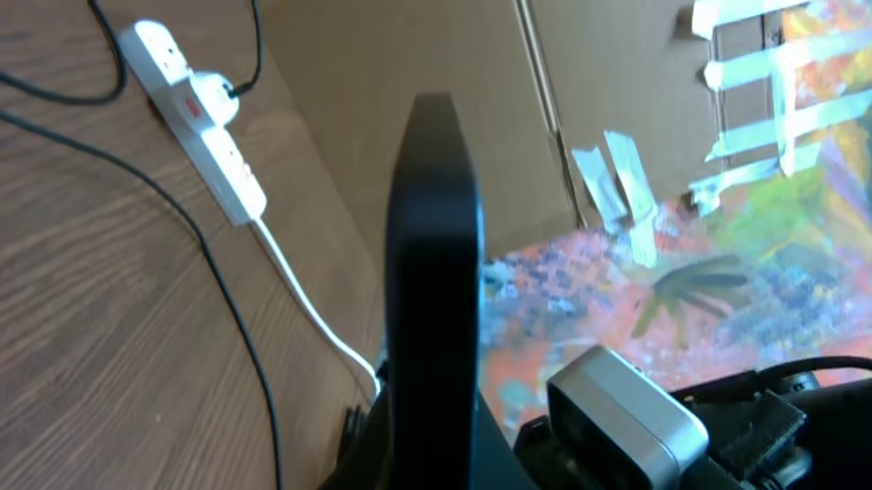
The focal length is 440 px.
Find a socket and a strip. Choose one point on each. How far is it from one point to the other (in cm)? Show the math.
Socket: pixel (198, 108), depth: about 40.5 cm
Strip: pixel (842, 109), depth: about 88.8 cm
Difference in the image plane: about 105.1 cm
Depth difference = 88.8 - 40.5 = 48.3 cm
Distance = sqrt(difference in the image plane^2 + depth difference^2) = sqrt(105.1^2 + 48.3^2) = 115.7 cm
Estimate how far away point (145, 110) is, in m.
0.403
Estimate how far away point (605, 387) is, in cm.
13.6
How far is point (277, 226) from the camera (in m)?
0.578
